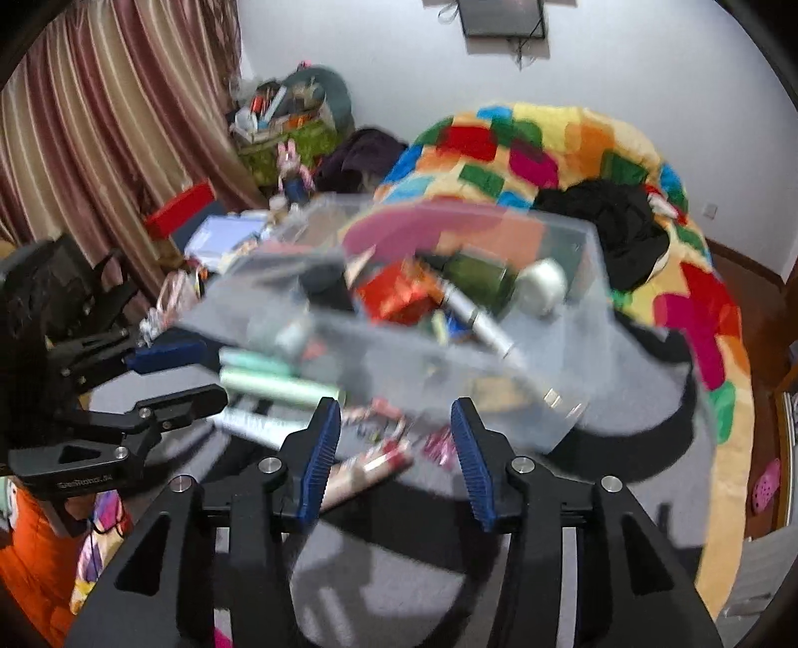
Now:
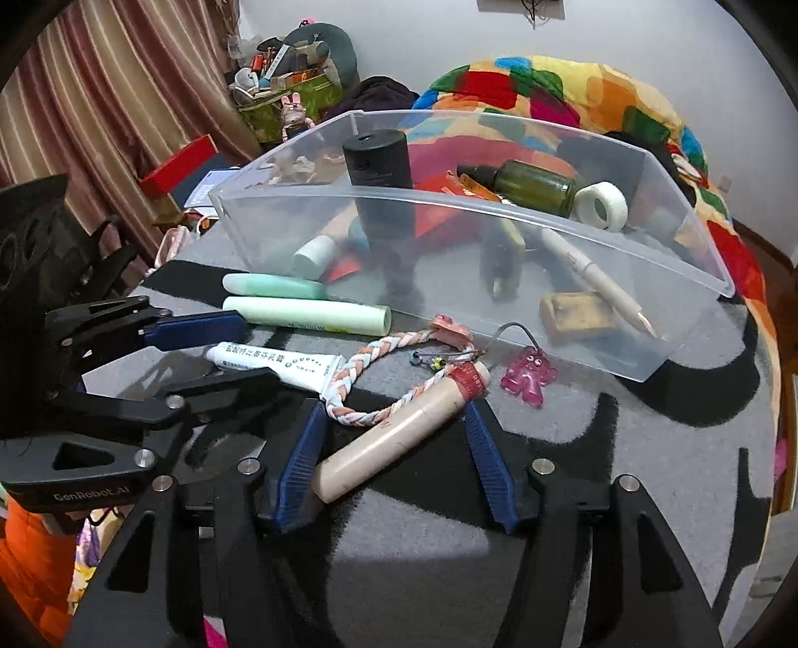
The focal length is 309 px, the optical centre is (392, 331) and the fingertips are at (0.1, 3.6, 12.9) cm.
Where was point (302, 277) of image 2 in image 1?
[280, 358]
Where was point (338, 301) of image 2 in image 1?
[306, 379]
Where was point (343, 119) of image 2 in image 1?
[320, 208]
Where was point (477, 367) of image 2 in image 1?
[403, 443]
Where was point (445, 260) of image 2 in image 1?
[392, 347]
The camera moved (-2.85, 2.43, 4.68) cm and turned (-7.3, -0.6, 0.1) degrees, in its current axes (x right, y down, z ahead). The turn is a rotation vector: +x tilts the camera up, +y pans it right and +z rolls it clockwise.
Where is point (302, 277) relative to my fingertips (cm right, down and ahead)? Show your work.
Match in image 1: (280, 358)
Lens distortion: too large to triangulate
Depth ≈ 17.1 cm
Right of the camera ≈ -5.2 cm
Down from the camera ≈ -3.1 cm
Offset = (right, down, depth) − fingertips = (-5.2, -3.1, 17.1) − (0.1, 3.6, 12.9) = (-5.3, -6.7, 4.2) cm
Would closing now pinch that exact spot? no
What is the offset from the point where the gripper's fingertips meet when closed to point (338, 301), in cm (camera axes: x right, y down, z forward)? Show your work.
Match in image 1: (306, 379)
Lens distortion: too large to triangulate
Depth ≈ 15.8 cm
Right of the camera = (x − centre x) × depth ÷ focal length = (338 − 392) × 15.8 ÷ 309 = -2.8 cm
Down from the camera = (y − centre y) × depth ÷ focal length = (301 − 331) × 15.8 ÷ 309 = -1.5 cm
Offset = (right, down, depth) − fingertips = (-2.8, -1.5, 15.8) − (0.1, 3.6, 12.9) = (-2.9, -5.1, 2.9) cm
Would closing now pinch that exact spot? no
